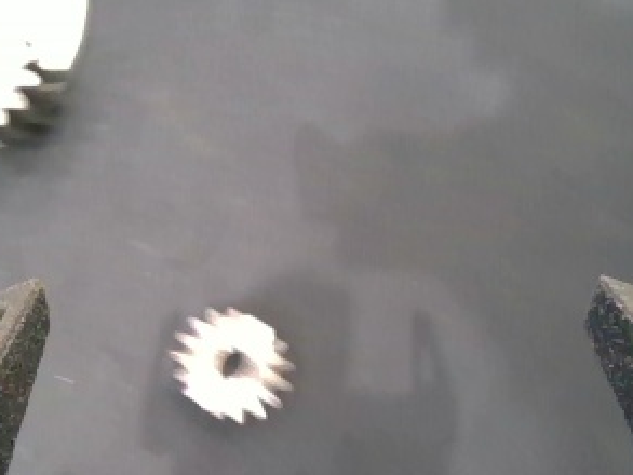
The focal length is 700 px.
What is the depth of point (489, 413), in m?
0.299
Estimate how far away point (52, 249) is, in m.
0.304
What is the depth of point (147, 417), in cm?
30.7
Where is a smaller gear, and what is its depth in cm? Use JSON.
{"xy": [232, 361], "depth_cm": 28.3}
